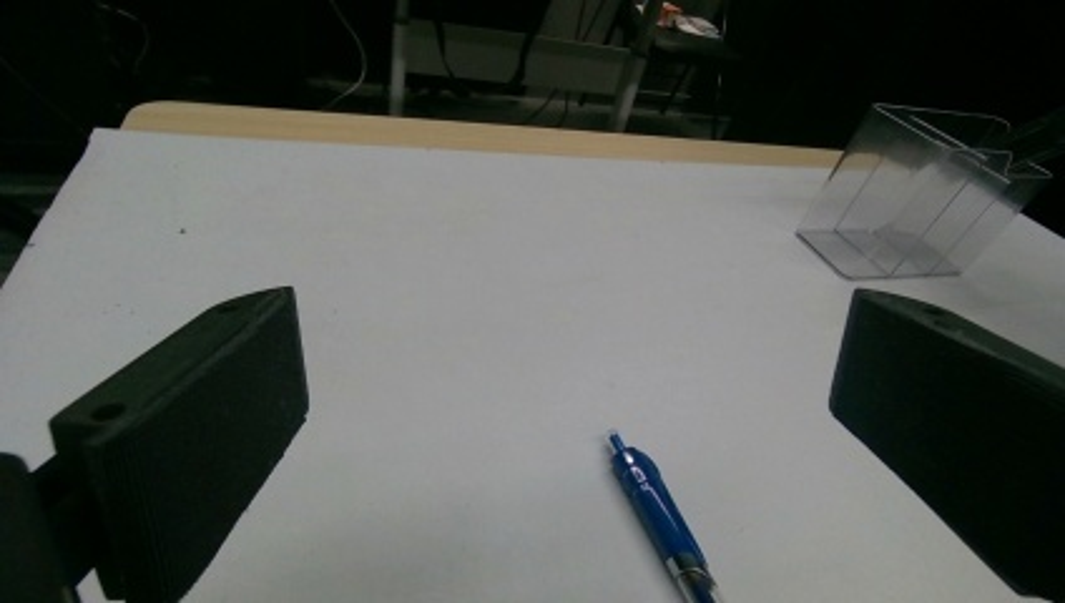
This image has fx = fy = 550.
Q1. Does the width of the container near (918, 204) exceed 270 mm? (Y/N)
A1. N.

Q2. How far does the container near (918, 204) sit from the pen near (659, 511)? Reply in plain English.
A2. Between the pen near (659, 511) and the container near (918, 204), the distance is 284 mm.

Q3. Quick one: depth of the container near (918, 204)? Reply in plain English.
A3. The depth of the container near (918, 204) is 346 mm.

